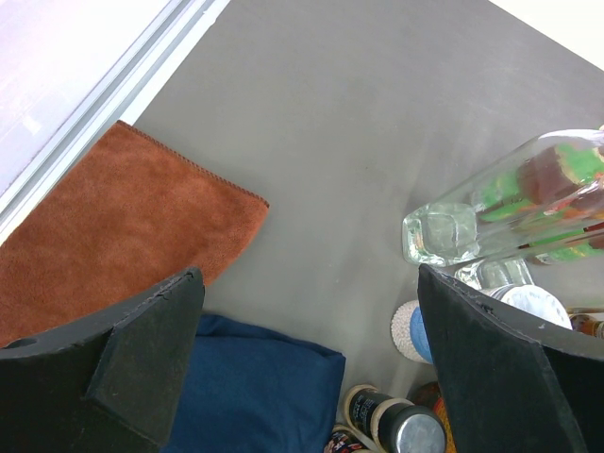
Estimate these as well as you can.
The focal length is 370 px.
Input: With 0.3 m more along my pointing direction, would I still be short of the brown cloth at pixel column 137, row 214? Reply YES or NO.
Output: NO.
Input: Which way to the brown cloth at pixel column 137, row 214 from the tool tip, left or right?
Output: In this image, the brown cloth at pixel column 137, row 214 sits on the gripper's left.
